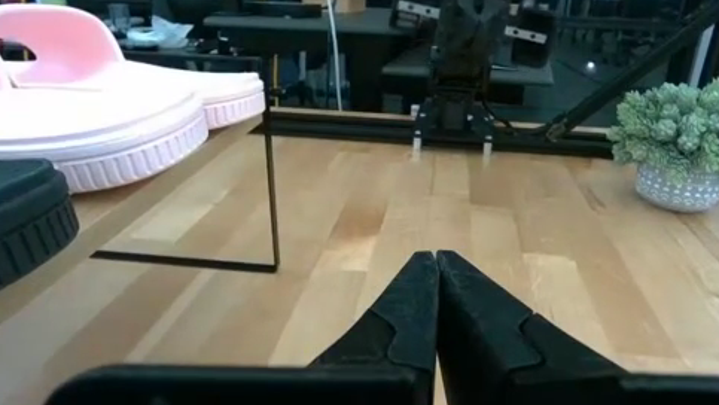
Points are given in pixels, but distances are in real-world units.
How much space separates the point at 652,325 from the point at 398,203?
11.08 inches

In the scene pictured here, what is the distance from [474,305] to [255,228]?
0.434 m

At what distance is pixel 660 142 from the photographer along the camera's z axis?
1.643 feet

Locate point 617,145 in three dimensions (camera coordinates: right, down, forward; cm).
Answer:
(31.1, -6.9, 55.9)

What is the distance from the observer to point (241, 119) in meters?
0.303

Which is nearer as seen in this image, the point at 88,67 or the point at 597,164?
the point at 88,67

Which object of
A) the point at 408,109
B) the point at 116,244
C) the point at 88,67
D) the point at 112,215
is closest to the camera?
the point at 112,215

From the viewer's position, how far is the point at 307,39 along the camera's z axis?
1.065 meters

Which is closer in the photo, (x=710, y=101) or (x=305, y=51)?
(x=710, y=101)

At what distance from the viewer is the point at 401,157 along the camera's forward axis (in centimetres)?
68.6

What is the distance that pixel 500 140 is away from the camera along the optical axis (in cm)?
71.6

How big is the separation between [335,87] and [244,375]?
1068 mm

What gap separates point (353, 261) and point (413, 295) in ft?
1.187

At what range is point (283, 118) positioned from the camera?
813mm

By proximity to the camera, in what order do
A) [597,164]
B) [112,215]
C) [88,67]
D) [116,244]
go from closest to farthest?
[112,215], [88,67], [116,244], [597,164]

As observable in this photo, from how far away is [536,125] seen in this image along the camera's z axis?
2.452 feet

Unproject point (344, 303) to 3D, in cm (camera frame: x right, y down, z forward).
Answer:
(-1.1, 7.9, 38.4)

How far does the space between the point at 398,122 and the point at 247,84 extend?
1.610 ft

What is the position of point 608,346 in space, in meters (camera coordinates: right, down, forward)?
(0.179, 0.104, 0.337)

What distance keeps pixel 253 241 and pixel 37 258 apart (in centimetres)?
31.9

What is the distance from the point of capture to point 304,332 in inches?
13.89

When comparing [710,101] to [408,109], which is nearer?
[710,101]

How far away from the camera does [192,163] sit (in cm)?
25.5
